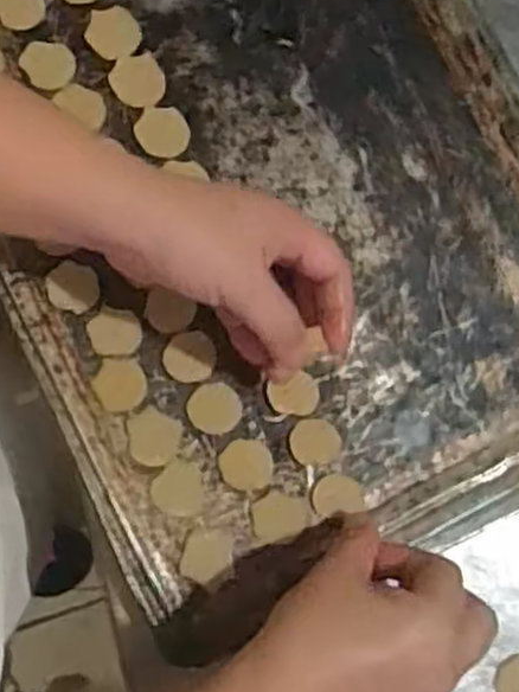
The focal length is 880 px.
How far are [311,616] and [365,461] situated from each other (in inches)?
4.84

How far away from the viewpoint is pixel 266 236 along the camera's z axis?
43.5cm

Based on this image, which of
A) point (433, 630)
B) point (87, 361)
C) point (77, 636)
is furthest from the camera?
point (77, 636)

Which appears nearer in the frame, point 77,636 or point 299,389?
point 299,389

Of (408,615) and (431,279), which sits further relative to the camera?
(431,279)

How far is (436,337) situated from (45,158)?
0.269 meters

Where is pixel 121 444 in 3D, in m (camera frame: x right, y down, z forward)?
(-0.079, 0.056, 0.506)

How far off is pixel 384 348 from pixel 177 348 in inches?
4.94

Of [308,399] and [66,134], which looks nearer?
[66,134]

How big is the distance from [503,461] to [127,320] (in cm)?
23.9

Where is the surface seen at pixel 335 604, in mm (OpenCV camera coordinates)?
(36, 124, 433)

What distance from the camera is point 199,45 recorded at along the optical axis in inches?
21.42

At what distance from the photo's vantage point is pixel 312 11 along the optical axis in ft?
1.822

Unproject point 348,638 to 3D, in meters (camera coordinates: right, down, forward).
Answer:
(0.042, 0.137, 0.425)

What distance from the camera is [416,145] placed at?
555 mm

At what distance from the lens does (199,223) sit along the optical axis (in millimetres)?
414

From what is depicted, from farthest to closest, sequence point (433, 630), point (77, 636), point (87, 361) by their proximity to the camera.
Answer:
1. point (77, 636)
2. point (87, 361)
3. point (433, 630)

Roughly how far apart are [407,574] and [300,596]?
65mm

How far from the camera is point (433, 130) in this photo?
1.823ft

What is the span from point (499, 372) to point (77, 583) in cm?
38.8

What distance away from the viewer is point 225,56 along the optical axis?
1.790ft

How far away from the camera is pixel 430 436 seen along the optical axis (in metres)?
0.536

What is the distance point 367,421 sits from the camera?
53.3 cm
